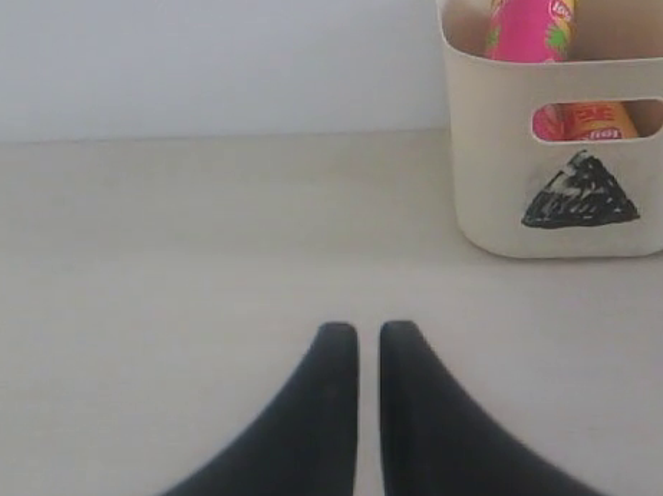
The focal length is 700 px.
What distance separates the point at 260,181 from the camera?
0.609 meters

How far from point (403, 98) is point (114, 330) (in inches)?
13.80

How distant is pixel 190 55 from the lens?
25.82 inches

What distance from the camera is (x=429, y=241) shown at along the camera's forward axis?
0.506m

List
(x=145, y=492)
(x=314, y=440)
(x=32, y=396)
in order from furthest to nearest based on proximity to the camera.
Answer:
(x=32, y=396), (x=145, y=492), (x=314, y=440)

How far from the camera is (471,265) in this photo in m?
0.475

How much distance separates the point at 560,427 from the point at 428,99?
1.264 feet

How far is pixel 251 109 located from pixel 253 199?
0.138m

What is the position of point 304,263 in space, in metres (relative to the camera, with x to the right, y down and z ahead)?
(-0.018, 0.010, 0.494)

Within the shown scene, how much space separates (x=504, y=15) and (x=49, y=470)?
0.426 m

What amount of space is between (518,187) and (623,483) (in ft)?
0.610

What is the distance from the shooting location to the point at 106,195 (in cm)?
60.7

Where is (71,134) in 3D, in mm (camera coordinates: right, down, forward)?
(-256, -113, 711)

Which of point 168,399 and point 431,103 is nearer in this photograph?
point 168,399

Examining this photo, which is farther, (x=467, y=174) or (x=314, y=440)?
(x=467, y=174)

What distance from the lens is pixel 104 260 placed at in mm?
518

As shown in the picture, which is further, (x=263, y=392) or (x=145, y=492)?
(x=263, y=392)

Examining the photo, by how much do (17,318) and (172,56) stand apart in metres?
0.297

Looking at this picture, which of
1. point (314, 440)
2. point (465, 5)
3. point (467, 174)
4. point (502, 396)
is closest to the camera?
point (314, 440)

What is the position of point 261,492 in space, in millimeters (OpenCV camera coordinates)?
(-6, 22, 67)

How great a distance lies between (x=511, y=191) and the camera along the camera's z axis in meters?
0.441

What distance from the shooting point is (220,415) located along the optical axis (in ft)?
1.244

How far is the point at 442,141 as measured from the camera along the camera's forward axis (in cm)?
65.0
